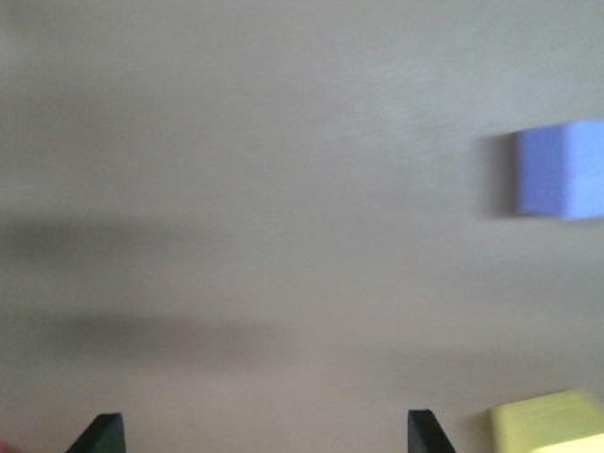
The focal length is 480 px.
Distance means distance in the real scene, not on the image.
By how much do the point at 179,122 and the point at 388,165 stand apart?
0.489 feet

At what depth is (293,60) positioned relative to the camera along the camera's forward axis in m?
0.330

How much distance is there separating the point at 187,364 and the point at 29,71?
0.753ft

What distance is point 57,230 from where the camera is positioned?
1.096 ft

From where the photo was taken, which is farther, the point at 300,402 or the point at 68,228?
the point at 300,402

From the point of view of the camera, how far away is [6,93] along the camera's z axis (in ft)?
1.056

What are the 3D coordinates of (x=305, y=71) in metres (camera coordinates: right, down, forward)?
(0.002, -0.106, 0.332)

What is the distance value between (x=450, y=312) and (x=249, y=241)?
0.159 meters

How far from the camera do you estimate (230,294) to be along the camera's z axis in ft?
1.137

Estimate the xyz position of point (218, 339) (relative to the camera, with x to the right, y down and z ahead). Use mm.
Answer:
(-61, 83, 350)

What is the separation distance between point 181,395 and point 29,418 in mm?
115

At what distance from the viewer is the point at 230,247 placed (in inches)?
13.49

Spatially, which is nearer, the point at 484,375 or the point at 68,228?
the point at 68,228

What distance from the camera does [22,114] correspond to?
0.324m

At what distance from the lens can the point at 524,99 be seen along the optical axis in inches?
13.54

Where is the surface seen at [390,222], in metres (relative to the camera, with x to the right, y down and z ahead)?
(0.064, -0.002, 0.348)

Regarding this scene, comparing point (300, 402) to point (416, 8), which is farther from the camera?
point (300, 402)

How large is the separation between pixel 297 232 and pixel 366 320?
84 mm

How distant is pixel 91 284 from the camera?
33.9 cm

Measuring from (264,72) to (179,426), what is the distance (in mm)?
266

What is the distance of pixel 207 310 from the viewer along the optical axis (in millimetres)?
347
